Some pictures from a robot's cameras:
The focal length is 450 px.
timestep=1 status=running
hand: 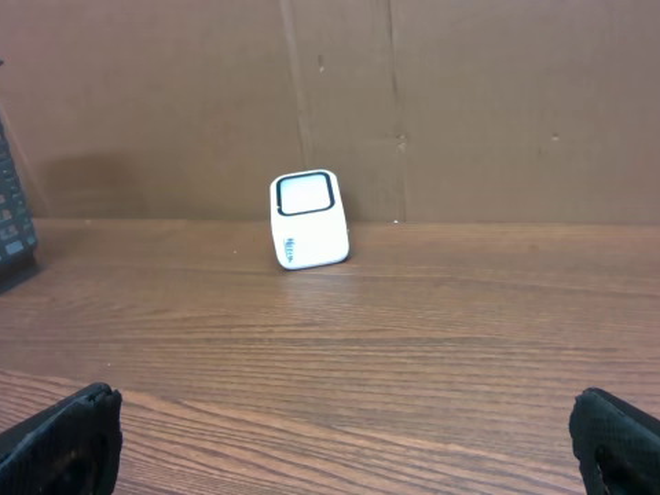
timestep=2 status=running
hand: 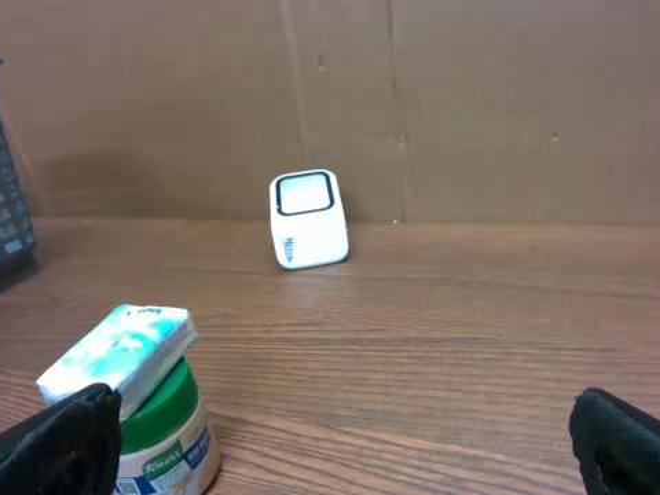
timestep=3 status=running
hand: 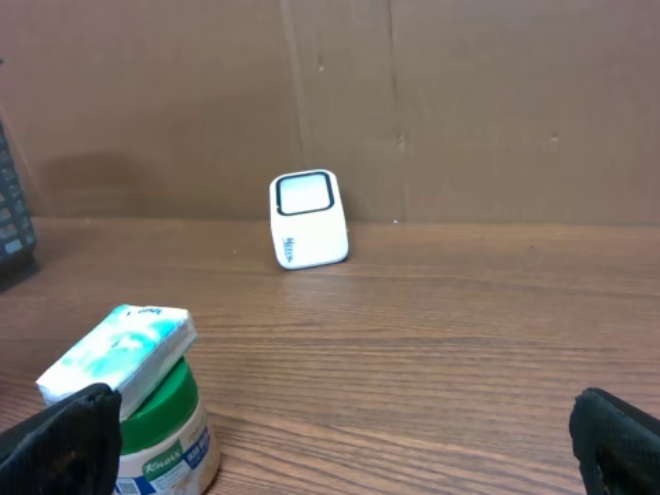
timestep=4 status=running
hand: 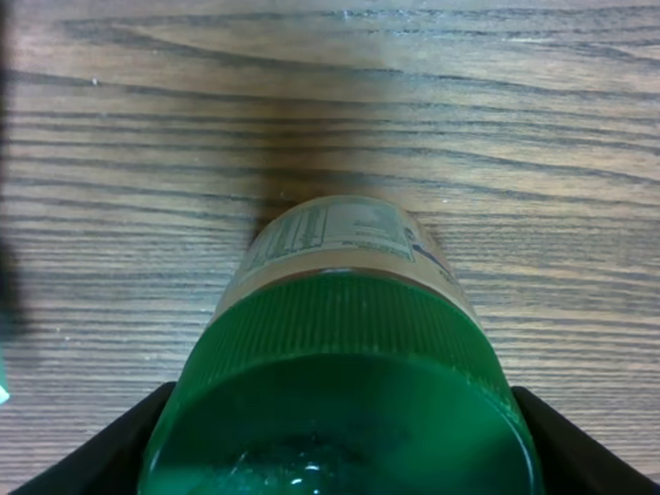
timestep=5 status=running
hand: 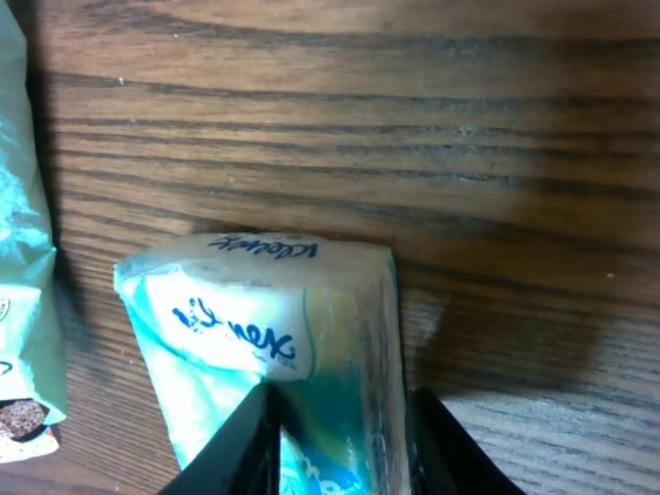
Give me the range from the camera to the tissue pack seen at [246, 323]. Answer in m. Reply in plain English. 0.086 m, roughly.
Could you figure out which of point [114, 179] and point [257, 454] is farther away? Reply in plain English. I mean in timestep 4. I'd go with point [114, 179].
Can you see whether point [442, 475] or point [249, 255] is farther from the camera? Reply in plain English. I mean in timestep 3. Probably point [249, 255].
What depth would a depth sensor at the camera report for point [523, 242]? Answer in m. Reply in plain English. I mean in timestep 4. Around 0.146 m.
